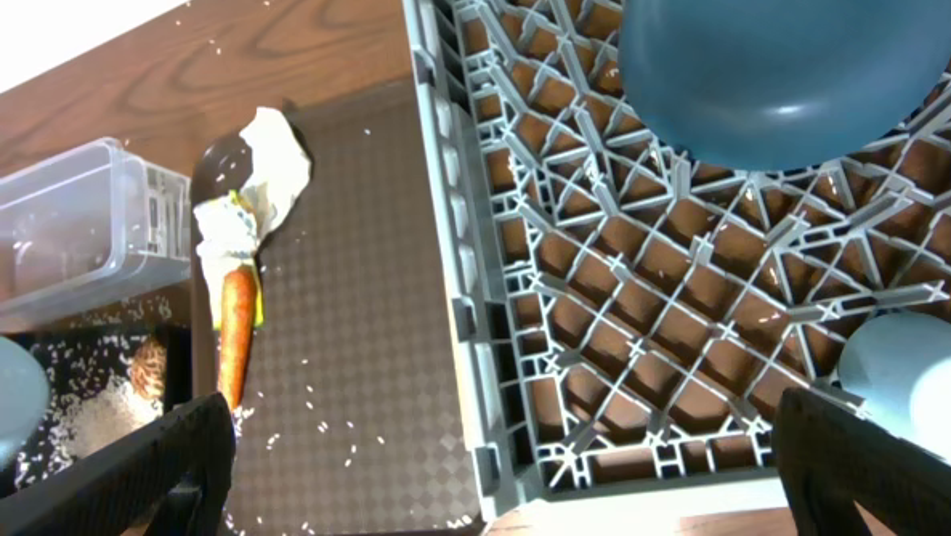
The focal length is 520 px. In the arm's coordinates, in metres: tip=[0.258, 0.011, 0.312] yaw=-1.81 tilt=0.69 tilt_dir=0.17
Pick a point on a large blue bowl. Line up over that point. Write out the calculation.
Large blue bowl: pixel (786, 52)
Spot straight below the gripper: (640, 369)
Gap right in the image ≈ 0.097 m
Gap up in the image ≈ 0.180 m
Image right, in the arm's axes = (cos(yaw), sin(yaw)) = (cos(-1.81), sin(-1.81)) = (-0.237, -0.972)
Image up, in the arm's axes = (-sin(yaw), cos(yaw)) = (0.972, -0.237)
Move = gap right · image right + gap up · image up = 0.097 · (-0.237, -0.972) + 0.180 · (0.972, -0.237) = (0.152, -0.137) m
Goal = tip + move = (0.258, 0.011) + (0.152, -0.137) = (0.410, -0.126) m
Length of the move = √(0.152² + (-0.137)²) = 0.205 m
Lined up before the move (within 0.02 m)? 0.205 ≥ 0.02, so no
